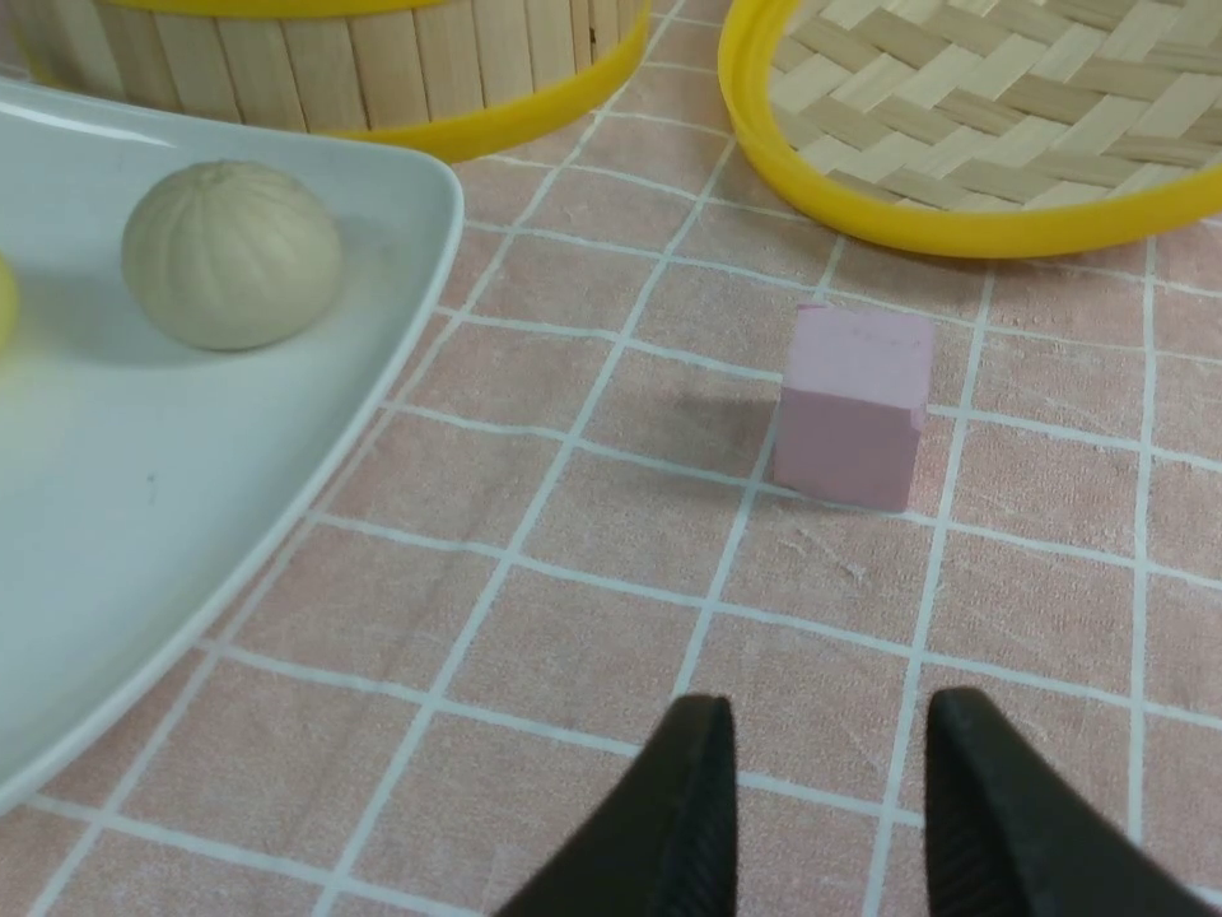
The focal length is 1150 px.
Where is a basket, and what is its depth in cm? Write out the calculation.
Position in the image: (448, 78)
Edge pixels: (38, 80), (624, 80)
Size in pixels = 624 - 38 = 586 px
True size: about 19.0 cm
Distance = focal length * true size / size in pixels = 1150 * 19.0 / 586 = 37.3 cm
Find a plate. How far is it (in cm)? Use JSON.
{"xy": [143, 454], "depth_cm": 27.7}
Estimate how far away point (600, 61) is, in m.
0.405
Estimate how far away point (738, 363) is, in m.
0.319
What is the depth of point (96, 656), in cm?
23.6
